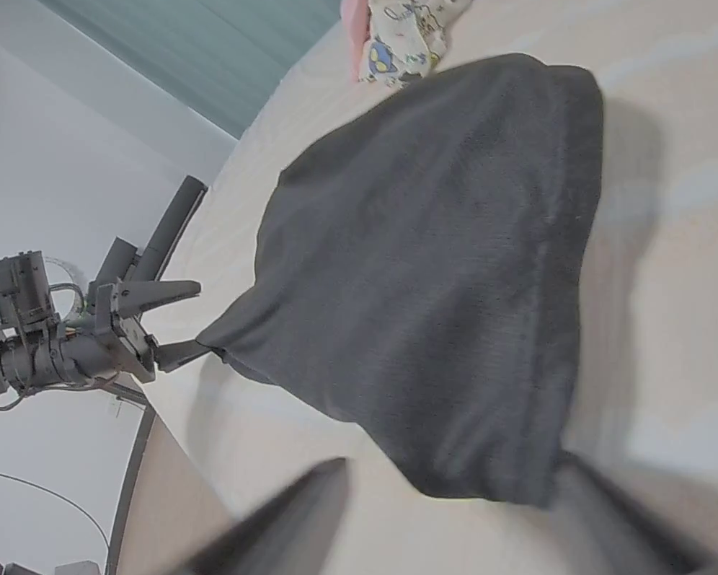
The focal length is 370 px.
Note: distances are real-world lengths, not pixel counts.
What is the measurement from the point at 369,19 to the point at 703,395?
1.506 feet

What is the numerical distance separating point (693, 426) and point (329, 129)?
18.36 inches

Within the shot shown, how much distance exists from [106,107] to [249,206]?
259.2cm

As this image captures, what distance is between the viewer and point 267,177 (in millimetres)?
615

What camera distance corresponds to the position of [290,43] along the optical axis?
1.863 meters

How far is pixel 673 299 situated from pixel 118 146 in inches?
122.26

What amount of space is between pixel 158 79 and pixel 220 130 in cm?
61.0

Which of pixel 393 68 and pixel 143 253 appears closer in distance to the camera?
pixel 393 68

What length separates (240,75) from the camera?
219.6cm

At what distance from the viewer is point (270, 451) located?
217 mm

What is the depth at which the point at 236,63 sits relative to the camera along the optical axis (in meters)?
2.106

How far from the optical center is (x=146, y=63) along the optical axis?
7.510 feet

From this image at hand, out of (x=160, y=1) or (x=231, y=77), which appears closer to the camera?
(x=160, y=1)

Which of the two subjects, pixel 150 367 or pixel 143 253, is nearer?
pixel 150 367

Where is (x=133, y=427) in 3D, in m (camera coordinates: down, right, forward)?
(1.050, -1.746, 2.626)

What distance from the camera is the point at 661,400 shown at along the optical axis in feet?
0.238

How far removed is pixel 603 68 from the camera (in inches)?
5.26

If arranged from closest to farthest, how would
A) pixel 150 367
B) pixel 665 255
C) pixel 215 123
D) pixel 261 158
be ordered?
pixel 665 255 < pixel 150 367 < pixel 261 158 < pixel 215 123

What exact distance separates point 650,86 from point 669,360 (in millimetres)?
113

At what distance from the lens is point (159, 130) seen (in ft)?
8.226

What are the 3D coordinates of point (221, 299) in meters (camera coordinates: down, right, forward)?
(0.016, -0.179, 0.484)

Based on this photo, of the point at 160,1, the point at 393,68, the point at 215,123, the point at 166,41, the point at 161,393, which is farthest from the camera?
the point at 215,123

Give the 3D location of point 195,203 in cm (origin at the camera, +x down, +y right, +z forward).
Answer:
(-60.0, -121.6, 267.6)
